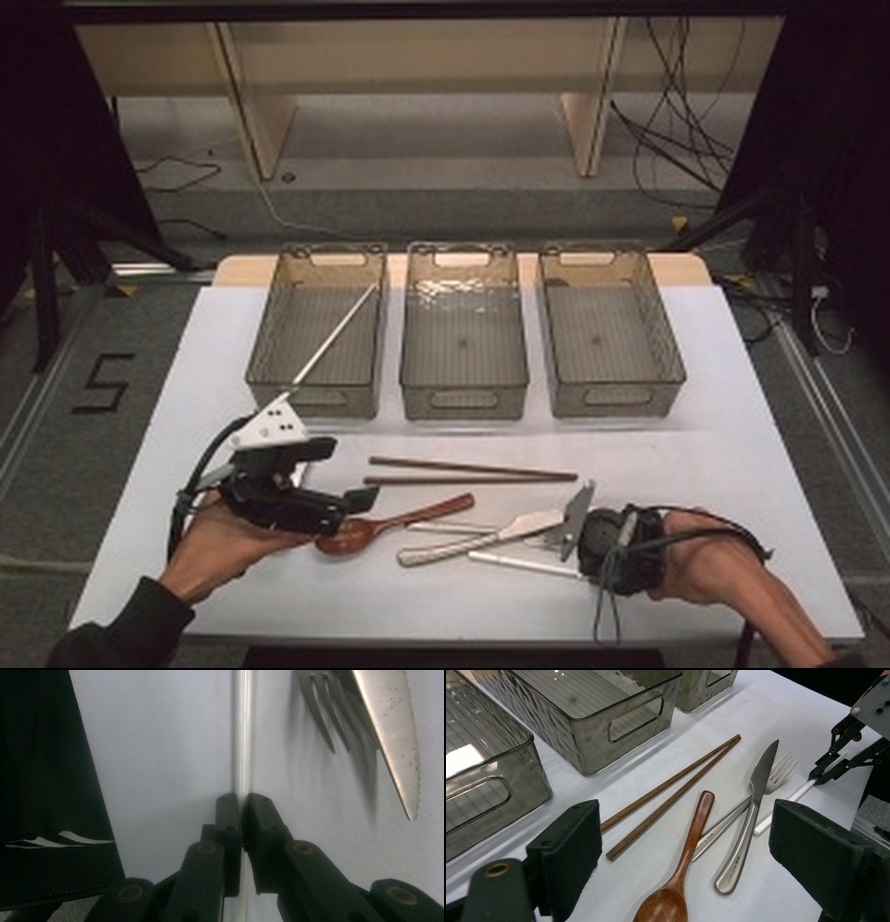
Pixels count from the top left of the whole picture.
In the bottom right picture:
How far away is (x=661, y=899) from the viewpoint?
0.178 meters

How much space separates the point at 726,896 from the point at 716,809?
0.302 ft

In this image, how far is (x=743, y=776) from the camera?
0.292 meters

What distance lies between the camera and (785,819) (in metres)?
0.087

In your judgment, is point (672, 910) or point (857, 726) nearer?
point (672, 910)

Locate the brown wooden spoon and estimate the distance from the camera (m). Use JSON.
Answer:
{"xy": [682, 863], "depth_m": 0.202}

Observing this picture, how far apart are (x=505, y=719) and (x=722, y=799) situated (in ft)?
0.744

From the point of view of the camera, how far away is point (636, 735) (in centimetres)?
27.2

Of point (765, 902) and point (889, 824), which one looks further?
point (889, 824)

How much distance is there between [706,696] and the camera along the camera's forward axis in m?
0.366

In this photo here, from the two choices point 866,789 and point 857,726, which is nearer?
point 857,726

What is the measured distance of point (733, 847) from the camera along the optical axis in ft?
0.760

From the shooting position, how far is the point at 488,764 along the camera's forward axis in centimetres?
15.5

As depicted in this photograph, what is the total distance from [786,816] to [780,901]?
0.524 ft

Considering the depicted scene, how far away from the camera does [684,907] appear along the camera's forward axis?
0.589 ft

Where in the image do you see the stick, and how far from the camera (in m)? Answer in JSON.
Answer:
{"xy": [802, 791], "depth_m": 0.290}

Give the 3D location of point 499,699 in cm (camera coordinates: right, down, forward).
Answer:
(-22.8, -13.0, 30.4)

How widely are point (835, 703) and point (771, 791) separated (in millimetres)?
315

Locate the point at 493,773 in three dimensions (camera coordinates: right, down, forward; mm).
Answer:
(-126, -16, 163)
